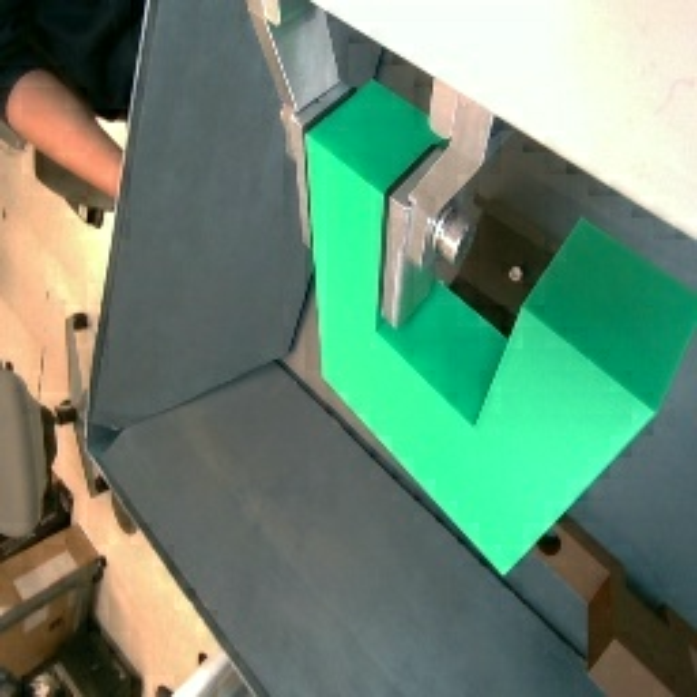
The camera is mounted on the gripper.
### I'd like to know which is nearer the camera: pixel column 191, row 325 or pixel column 608, row 505.
pixel column 608, row 505

### Let me know the depth of pixel column 28, row 480. No need to be exact. Write numbers in words.
one hundred forty-two centimetres

### Distance from camera: which is greater, pixel column 44, row 50 or pixel column 679, row 202?
pixel column 44, row 50

### Which sits further from the lens, pixel column 317, row 564 or pixel column 494, row 412?
pixel column 317, row 564

### How far apart, point to point, are pixel column 608, row 505 and pixel column 494, row 412? No need to be exact. Write numbers in words.
thirty-two centimetres

